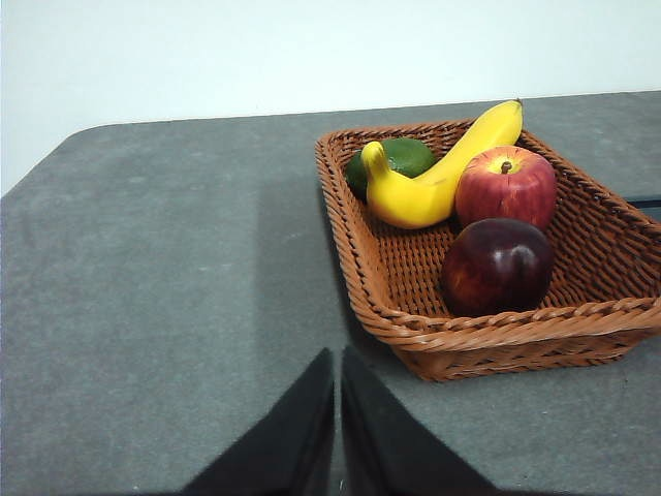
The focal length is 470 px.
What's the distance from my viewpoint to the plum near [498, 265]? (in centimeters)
26.0
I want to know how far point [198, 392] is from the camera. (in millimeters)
265
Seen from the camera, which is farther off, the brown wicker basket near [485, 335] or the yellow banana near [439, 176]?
yellow banana
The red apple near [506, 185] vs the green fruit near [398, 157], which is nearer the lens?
red apple
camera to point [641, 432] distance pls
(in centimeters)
23.6
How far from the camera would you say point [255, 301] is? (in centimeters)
33.3
